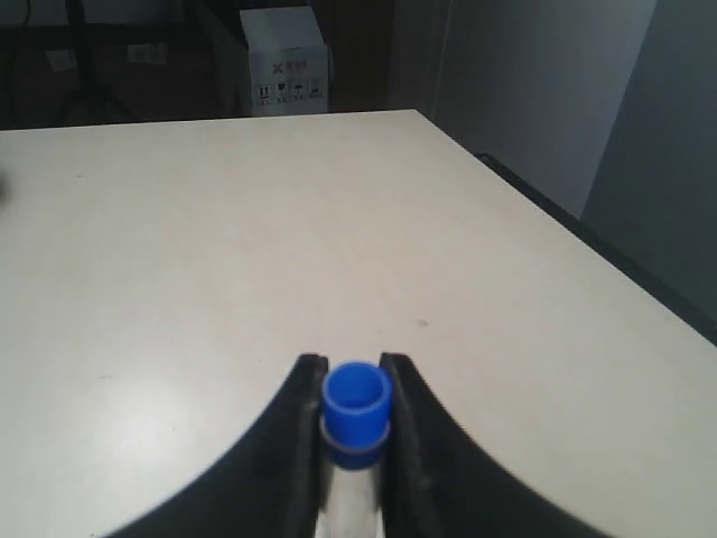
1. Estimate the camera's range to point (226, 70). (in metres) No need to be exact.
1.5
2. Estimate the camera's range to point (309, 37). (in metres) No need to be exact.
1.4
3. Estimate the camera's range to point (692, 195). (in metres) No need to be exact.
0.7
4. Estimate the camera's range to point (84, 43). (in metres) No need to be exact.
1.3
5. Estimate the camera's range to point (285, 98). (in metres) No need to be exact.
1.5
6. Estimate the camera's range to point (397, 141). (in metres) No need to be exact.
0.7
